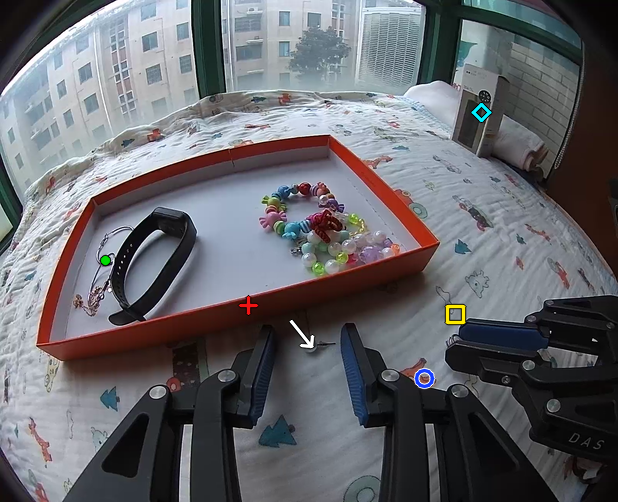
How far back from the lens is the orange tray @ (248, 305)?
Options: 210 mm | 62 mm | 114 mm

114 mm

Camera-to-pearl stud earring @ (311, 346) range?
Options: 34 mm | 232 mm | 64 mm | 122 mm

122 mm

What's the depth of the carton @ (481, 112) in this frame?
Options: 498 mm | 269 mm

269 mm

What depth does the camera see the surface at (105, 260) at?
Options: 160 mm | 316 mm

160 mm

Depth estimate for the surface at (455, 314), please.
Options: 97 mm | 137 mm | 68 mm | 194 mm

137 mm

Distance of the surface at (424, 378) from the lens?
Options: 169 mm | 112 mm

112 mm

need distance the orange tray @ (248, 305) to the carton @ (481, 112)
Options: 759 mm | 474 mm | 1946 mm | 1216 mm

474 mm

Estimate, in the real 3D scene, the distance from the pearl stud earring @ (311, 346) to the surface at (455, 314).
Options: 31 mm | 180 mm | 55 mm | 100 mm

100 mm

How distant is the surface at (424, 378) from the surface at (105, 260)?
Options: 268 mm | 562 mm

268 mm

